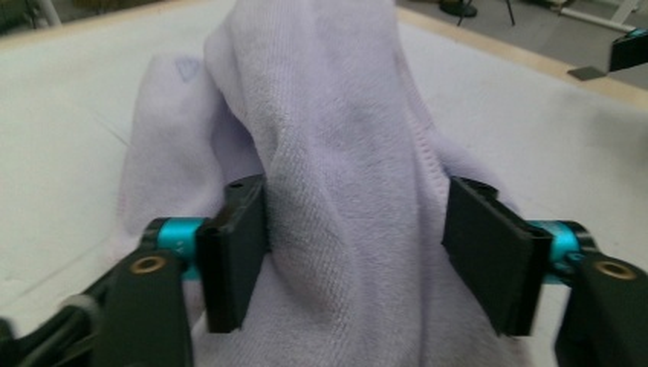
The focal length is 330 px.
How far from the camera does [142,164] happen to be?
5.75 inches

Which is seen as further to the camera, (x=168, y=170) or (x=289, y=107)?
(x=168, y=170)

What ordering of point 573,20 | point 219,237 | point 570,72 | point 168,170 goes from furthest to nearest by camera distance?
point 573,20, point 570,72, point 168,170, point 219,237

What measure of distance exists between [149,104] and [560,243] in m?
0.172

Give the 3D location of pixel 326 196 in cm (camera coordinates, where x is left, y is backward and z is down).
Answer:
(-0.1, -9.0, 0.4)

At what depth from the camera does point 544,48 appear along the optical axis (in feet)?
6.665

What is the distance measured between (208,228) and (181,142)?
0.296 feet

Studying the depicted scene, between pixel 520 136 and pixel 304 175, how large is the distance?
223mm

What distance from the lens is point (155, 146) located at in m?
0.149

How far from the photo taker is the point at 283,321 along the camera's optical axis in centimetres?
8.7

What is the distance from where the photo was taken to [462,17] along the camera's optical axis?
2270mm

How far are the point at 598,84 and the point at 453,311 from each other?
1.294 feet

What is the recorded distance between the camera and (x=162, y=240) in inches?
2.97

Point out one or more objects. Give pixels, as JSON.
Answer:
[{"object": "lilac towel", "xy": [336, 153]}]

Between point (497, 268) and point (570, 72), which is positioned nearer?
point (497, 268)

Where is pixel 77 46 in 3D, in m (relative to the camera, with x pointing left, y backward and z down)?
(0.210, -0.279, -0.116)

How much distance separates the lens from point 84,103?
22.7 centimetres

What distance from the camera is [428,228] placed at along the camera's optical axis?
0.104m
